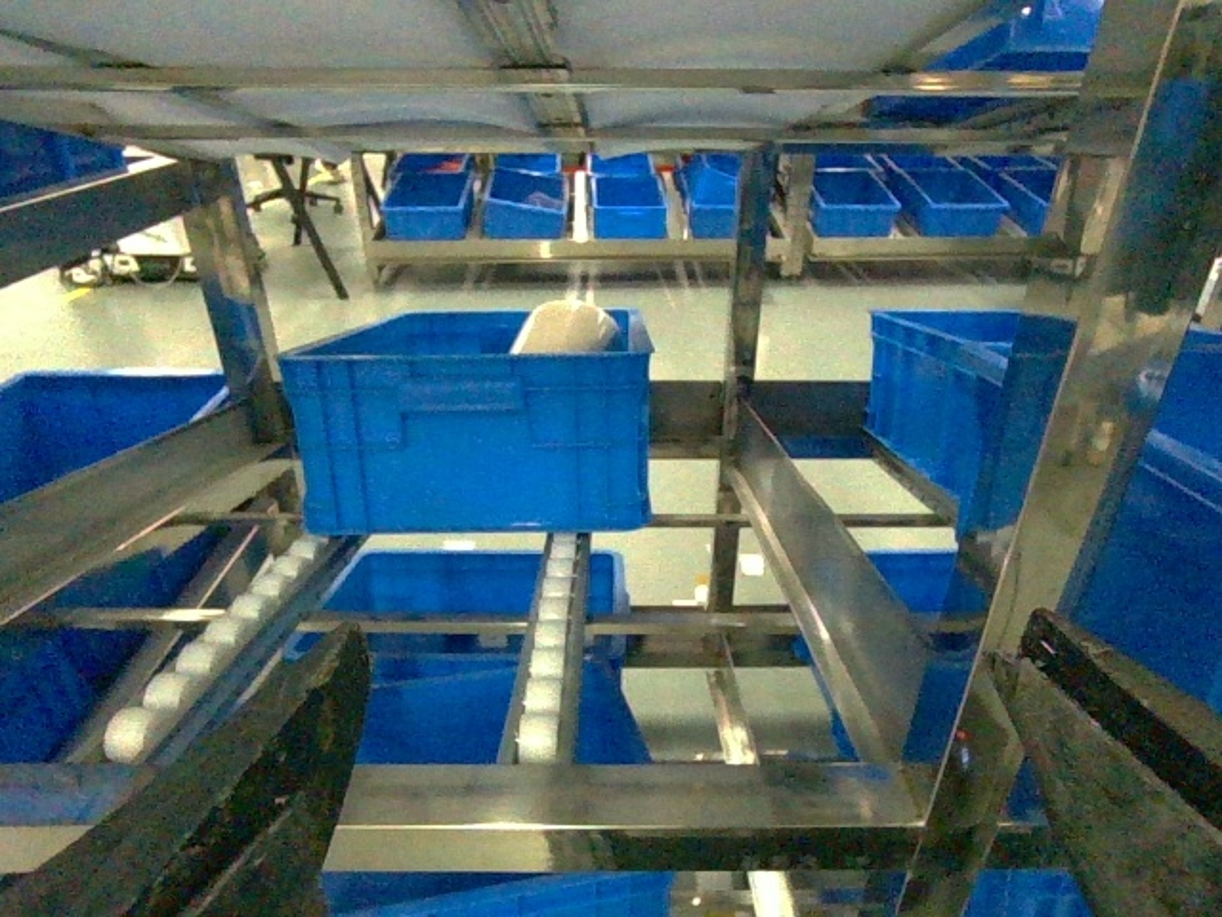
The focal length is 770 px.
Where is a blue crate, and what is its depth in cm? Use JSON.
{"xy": [430, 430], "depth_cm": 65.5}
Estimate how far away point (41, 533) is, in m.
0.665
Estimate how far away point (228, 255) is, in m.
0.931
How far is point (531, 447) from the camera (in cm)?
66.5
